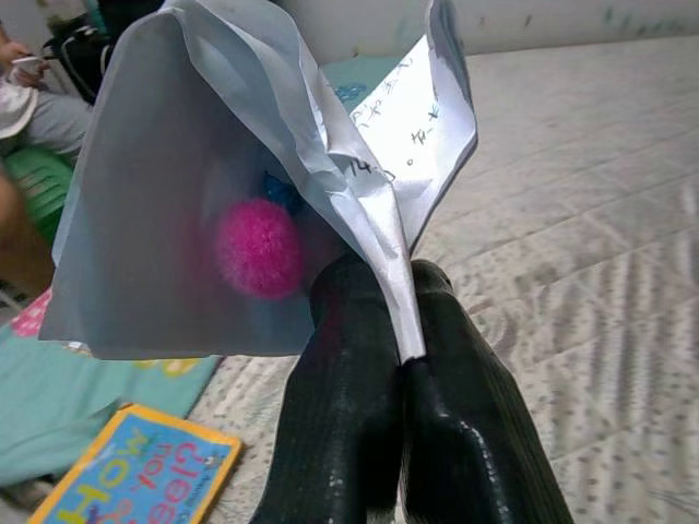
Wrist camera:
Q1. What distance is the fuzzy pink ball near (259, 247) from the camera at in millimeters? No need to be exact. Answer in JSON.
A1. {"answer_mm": 99}

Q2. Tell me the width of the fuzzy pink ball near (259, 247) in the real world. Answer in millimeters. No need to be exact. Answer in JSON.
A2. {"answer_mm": 19}

